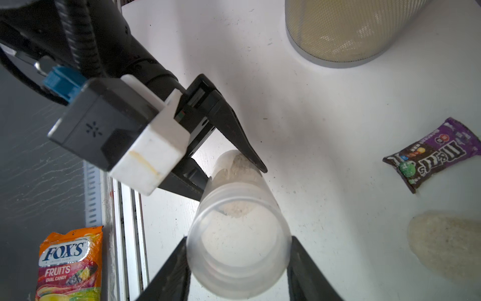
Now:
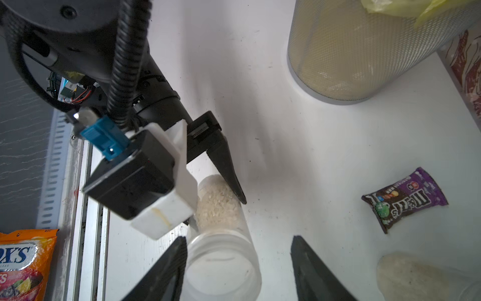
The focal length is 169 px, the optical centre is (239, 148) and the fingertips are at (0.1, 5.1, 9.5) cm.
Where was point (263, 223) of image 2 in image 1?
[281, 200]
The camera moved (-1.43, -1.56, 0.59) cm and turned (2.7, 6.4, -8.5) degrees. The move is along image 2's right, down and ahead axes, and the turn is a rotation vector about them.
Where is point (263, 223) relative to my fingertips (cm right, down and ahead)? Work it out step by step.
Match in image 1: (281, 200)
Lens distortion: small, but non-square pixels can throw off triangulation
Depth by eye ≈ 29.2 cm
Right of the camera ≈ 4.3 cm
Down from the camera ≈ 12.2 cm
Offset = (right, down, depth) − fingertips = (4.3, 12.2, 29.2) − (0.1, 5.1, 9.5) = (4.2, 7.1, 19.7) cm
Between the fingers? no
